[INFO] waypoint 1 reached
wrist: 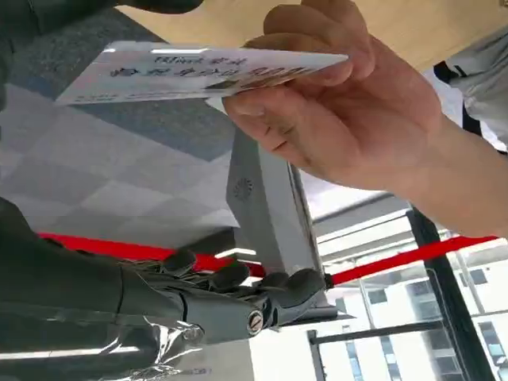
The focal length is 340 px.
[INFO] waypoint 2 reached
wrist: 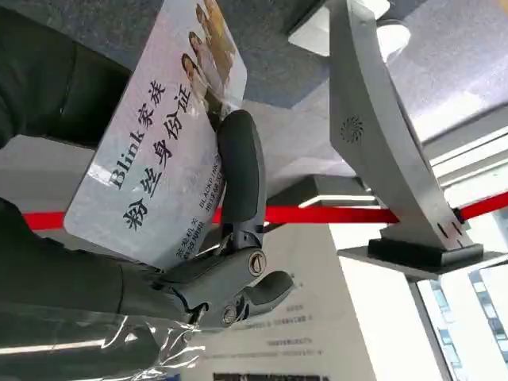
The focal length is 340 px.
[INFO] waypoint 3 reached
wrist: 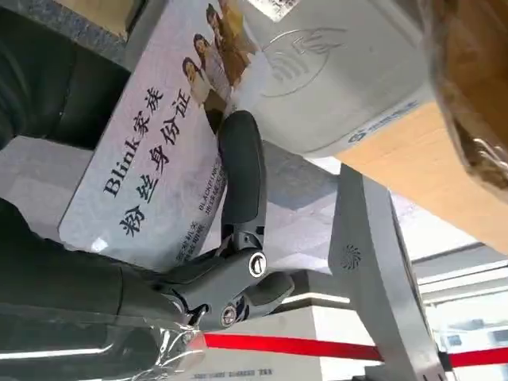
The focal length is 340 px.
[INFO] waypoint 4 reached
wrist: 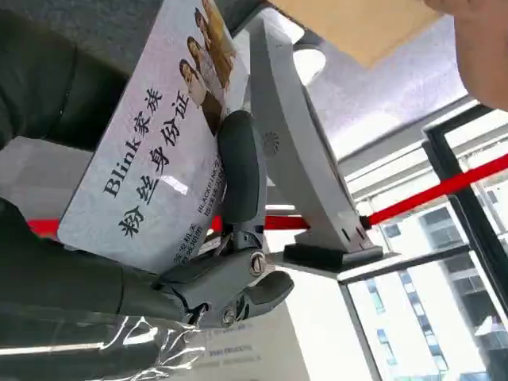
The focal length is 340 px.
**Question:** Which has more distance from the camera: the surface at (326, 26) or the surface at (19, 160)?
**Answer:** The surface at (19, 160).

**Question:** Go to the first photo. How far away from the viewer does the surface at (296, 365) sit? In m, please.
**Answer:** Roughly 3.45 m.

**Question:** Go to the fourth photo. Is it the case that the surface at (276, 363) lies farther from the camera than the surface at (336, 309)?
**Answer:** No.

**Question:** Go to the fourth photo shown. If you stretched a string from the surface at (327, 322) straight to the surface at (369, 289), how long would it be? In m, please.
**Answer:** Roughly 0.74 m.

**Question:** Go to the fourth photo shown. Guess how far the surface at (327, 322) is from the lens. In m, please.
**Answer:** Roughly 3.47 m.

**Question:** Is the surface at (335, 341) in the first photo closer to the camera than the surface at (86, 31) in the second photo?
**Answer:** No.

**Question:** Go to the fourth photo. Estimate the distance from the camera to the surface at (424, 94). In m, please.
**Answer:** Roughly 2.70 m.

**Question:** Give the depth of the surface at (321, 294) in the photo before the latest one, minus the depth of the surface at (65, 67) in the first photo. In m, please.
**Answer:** 1.97 m.

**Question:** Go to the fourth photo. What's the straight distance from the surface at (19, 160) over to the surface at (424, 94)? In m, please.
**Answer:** Roughly 2.78 m.

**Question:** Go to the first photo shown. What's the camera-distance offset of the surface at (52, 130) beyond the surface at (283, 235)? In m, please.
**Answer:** Roughly 0.34 m.

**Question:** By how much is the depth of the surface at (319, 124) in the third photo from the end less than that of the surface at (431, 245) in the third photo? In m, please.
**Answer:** 0.58 m.

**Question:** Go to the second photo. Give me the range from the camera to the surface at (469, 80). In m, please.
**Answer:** Roughly 2.32 m.

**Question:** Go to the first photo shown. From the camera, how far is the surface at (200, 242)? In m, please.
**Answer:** Roughly 3.62 m.

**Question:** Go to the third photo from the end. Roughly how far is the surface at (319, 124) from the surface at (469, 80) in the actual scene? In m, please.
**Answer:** Roughly 1.01 m.

